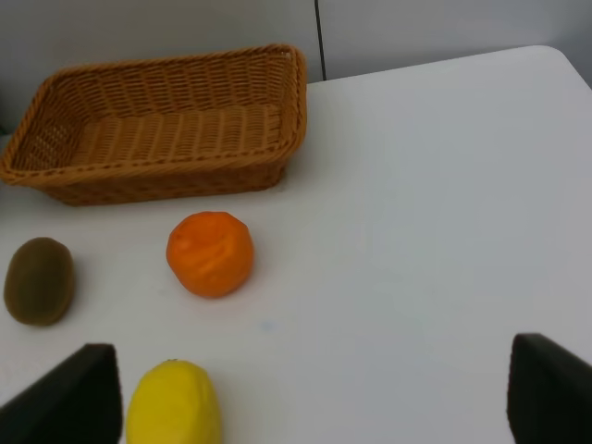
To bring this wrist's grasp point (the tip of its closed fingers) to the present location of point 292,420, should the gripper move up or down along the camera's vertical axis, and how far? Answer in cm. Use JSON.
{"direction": "down", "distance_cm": 10.8}

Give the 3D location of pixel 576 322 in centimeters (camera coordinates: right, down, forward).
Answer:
(20.9, 7.5, 42.7)

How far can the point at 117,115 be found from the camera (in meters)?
0.667

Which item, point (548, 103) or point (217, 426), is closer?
point (217, 426)

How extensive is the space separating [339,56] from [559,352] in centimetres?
64.9

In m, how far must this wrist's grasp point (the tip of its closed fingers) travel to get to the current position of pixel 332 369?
0.310

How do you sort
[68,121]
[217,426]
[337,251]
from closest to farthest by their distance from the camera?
1. [217,426]
2. [337,251]
3. [68,121]

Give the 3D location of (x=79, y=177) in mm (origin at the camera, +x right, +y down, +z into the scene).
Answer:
(-197, -41, 510)

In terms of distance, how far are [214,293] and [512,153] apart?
12.85 inches

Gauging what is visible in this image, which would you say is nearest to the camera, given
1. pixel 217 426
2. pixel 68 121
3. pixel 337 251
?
pixel 217 426

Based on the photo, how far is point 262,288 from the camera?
478 mm

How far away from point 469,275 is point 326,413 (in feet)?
0.543

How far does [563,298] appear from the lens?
0.442m

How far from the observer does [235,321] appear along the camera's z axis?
45.7 cm

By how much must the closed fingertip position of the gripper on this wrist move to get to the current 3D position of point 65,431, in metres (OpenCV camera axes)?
(-0.045, 0.008, -0.017)

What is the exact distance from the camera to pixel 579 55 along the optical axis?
72.6cm

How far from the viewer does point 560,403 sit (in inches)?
4.27

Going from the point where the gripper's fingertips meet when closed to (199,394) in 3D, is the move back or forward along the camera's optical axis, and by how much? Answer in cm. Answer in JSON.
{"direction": "forward", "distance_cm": 23.7}

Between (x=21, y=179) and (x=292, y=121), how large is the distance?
25.3 centimetres

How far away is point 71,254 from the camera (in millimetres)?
532

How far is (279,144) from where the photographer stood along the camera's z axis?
0.510 metres

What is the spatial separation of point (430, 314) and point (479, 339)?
0.040 metres

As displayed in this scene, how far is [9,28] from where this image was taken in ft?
2.190

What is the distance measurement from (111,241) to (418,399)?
1.029 ft

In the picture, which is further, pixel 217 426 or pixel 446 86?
pixel 446 86

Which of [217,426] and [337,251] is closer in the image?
[217,426]

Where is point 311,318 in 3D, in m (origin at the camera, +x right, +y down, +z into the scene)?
(0.011, 0.077, 0.451)
